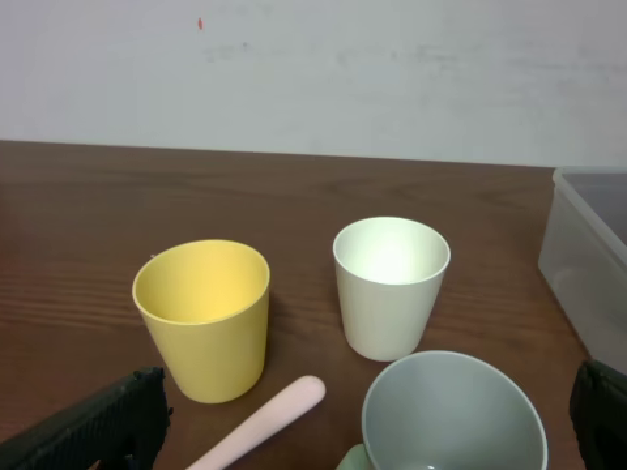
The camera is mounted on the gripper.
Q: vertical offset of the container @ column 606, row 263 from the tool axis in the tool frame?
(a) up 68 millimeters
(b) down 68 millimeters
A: (b) down 68 millimeters
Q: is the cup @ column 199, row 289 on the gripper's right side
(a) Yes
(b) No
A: (b) No
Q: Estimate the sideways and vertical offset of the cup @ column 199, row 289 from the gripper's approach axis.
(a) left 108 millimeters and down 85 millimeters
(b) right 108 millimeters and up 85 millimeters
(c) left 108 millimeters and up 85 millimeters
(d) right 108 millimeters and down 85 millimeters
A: (a) left 108 millimeters and down 85 millimeters
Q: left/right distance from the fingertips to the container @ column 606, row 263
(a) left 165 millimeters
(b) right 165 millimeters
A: (b) right 165 millimeters
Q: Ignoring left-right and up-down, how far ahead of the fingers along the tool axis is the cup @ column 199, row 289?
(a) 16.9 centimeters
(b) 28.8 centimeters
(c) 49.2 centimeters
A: (a) 16.9 centimeters
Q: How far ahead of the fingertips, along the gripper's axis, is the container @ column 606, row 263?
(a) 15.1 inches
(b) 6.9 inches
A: (b) 6.9 inches
